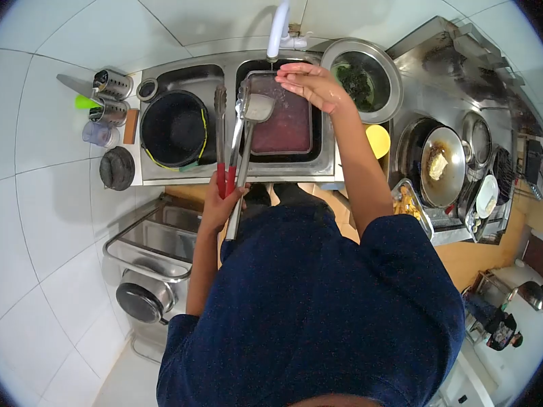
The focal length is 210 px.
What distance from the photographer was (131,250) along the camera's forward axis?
81.4 cm

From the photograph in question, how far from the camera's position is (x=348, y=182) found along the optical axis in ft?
1.314

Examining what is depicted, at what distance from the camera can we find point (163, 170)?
2.476 ft

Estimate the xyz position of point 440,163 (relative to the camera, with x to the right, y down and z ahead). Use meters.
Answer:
(0.723, -0.167, 0.662)

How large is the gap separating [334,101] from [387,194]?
0.710 ft

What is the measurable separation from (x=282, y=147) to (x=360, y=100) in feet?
1.194

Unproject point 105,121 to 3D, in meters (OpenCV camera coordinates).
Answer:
(-0.649, -0.324, 0.576)

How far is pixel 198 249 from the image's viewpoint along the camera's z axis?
44.2 centimetres

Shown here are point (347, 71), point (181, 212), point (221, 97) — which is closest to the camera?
point (221, 97)

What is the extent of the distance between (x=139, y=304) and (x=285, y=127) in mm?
951

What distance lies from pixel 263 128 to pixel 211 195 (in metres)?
0.440

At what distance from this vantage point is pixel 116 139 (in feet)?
2.149

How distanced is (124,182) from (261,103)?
0.639 metres

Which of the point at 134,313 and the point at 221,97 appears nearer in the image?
the point at 221,97

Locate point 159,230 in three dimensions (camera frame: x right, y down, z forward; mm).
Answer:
(-672, 161, 1116)

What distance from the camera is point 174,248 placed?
3.801 feet

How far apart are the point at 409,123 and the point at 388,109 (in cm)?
19.6

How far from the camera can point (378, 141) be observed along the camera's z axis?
0.599 m

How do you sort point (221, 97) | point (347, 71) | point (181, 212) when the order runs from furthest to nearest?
point (181, 212) → point (347, 71) → point (221, 97)

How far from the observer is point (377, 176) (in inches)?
14.59

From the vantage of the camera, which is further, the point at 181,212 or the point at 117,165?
the point at 181,212

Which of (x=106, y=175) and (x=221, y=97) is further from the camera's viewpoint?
(x=106, y=175)

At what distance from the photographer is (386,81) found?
0.645 metres
